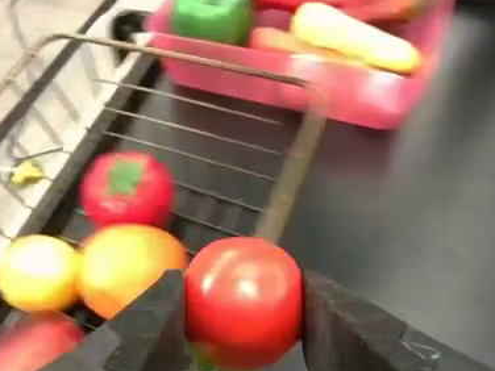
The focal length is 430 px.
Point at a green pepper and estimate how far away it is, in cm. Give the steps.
Position in the image: (213, 5)
Edge pixels: (174, 2), (252, 15)
Apparent span = √((252 − 174)² + (15 − 2)²) = 79 px
Physical span ≈ 7.6 cm
Distance = focal length × physical span / apparent span = 430 × 7.6 / 79 = 41.4 cm
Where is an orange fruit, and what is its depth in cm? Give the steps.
Position in the image: (37, 269)
Edge pixels: (37, 234), (37, 311)
Apparent span = 311 − 234 = 77 px
Physical span ≈ 5.3 cm
Distance = focal length × physical span / apparent span = 430 × 5.3 / 77 = 29.6 cm
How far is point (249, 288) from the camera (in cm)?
9.5
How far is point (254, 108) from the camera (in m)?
0.421
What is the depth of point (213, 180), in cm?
38.3
